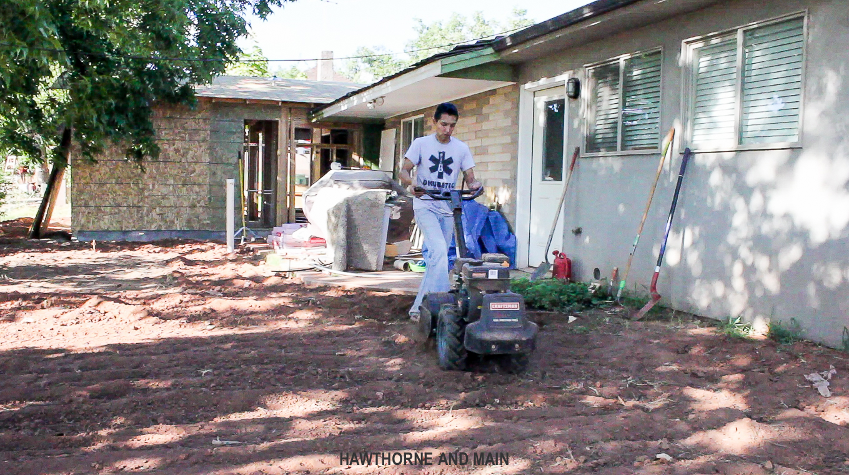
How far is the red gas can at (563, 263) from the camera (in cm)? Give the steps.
Opposite edges: (558, 250), (558, 279)
True span ~ 33.5 cm
Span in pixels = 279 - 250 = 29 px
Focal length ~ 760 px
Depth = focal length * true span / span in pixels = 760 * 33.5 / 29 = 877.9 cm
